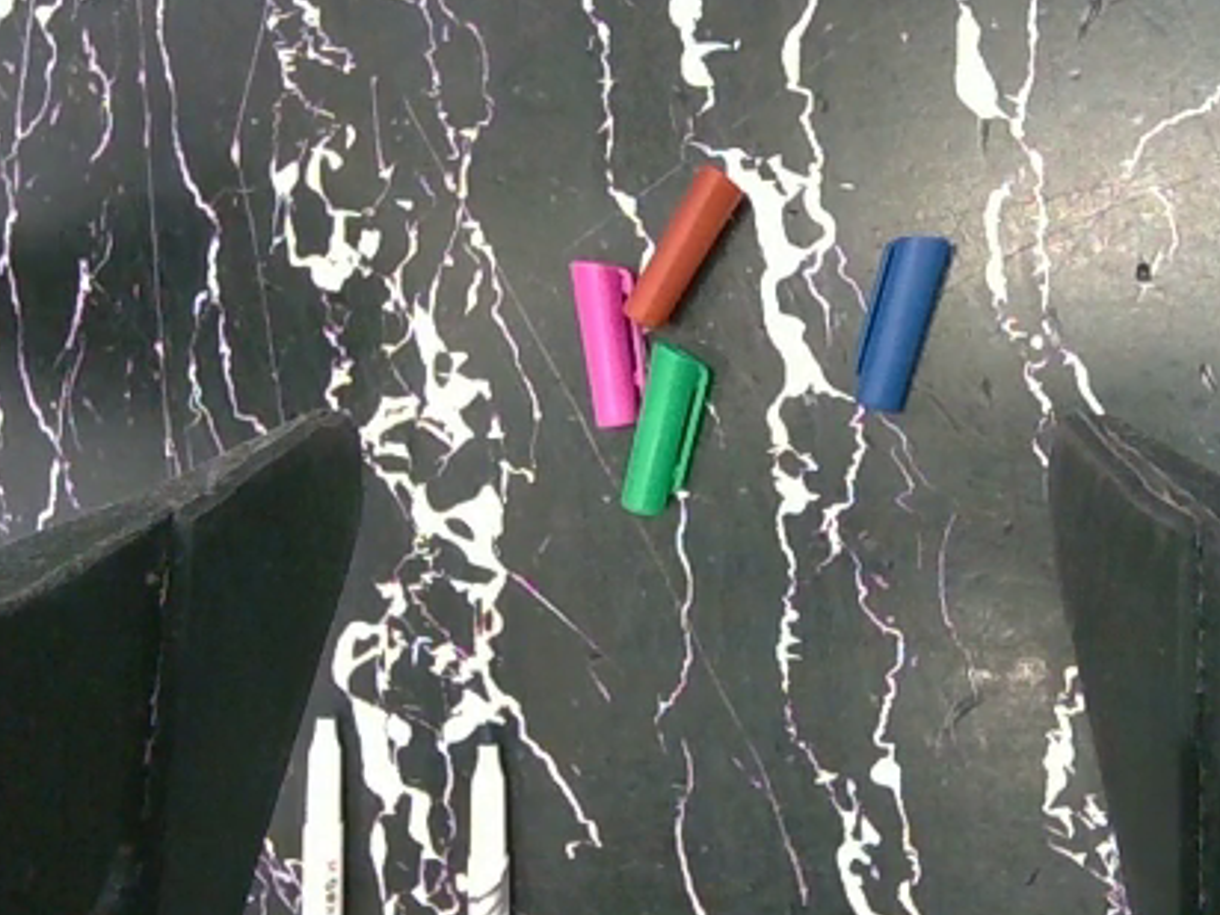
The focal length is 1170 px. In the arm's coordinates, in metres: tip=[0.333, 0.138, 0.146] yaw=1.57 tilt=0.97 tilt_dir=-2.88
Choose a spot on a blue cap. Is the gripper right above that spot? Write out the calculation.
Blue cap: pixel (913, 267)
Going straight down, the gripper lands at: (909, 396)
Offset right in the image ≈ 0.002 m
Offset up in the image ≈ 0.029 m
Image right, in the arm's axes = (cos(yaw), sin(yaw)) = (cos(1.57), sin(1.57)) = (0.001, 1.000)
Image up, in the arm's axes = (-sin(yaw), cos(yaw)) = (-1.000, 0.001)
Move = offset right × image right + offset up × image up = 0.002 × (0.001, 1.000) + 0.029 × (-1.000, 0.001) = (-0.029, 0.002) m
Target = tip + move = (0.333, 0.138) + (-0.029, 0.002) = (0.304, 0.140) m
Length of the move = √((-0.029)² + 0.002²) = 0.029 m
Lined up (within 0.02 m)? 0.029 ≥ 0.02, so no
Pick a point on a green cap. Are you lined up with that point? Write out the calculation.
Green cap: pixel (676, 377)
Going straight down, the gripper lands at: (909, 396)
Offset right in the image ≈ -0.055 m
Offset up in the image ≈ 0.004 m
Image right, in the arm's axes = (cos(yaw), sin(yaw)) = (cos(1.57), sin(1.57)) = (0.001, 1.000)
Image up, in the arm's axes = (-sin(yaw), cos(yaw)) = (-1.000, 0.001)
Move = offset right × image right + offset up × image up = -0.055 × (0.001, 1.000) + 0.004 × (-1.000, 0.001) = (-0.004, -0.055) m
Target = tip + move = (0.333, 0.138) + (-0.004, -0.055) = (0.329, 0.083) m
Length of the move = √((-0.004)² + (-0.055)²) = 0.055 m
Lined up (within 0.02 m)? 0.055 ≥ 0.02, so no
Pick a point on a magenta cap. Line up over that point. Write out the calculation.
Magenta cap: pixel (617, 342)
Going straight down, the gripper lands at: (909, 396)
Offset right in the image ≈ -0.071 m
Offset up in the image ≈ 0.013 m
Image right, in the arm's axes = (cos(yaw), sin(yaw)) = (cos(1.57), sin(1.57)) = (0.001, 1.000)
Image up, in the arm's axes = (-sin(yaw), cos(yaw)) = (-1.000, 0.001)
Move = offset right × image right + offset up × image up = -0.071 × (0.001, 1.000) + 0.013 × (-1.000, 0.001) = (-0.013, -0.071) m
Target = tip + move = (0.333, 0.138) + (-0.013, -0.071) = (0.320, 0.067) m
Length of the move = √((-0.013)² + (-0.071)²) = 0.072 m
Lined up already (within 0.02 m)? 0.072 ≥ 0.02, so no
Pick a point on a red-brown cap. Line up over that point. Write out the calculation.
Red-brown cap: pixel (694, 229)
Going straight down, the gripper lands at: (909, 396)
Offset right in the image ≈ -0.049 m
Offset up in the image ≈ 0.039 m
Image right, in the arm's axes = (cos(yaw), sin(yaw)) = (cos(1.57), sin(1.57)) = (0.001, 1.000)
Image up, in the arm's axes = (-sin(yaw), cos(yaw)) = (-1.000, 0.001)
Move = offset right × image right + offset up × image up = -0.049 × (0.001, 1.000) + 0.039 × (-1.000, 0.001) = (-0.039, -0.049) m
Target = tip + move = (0.333, 0.138) + (-0.039, -0.049) = (0.294, 0.089) m
Length of the move = √((-0.039)² + (-0.049)²) = 0.063 m
Lined up already (within 0.02 m)? 0.063 ≥ 0.02, so no
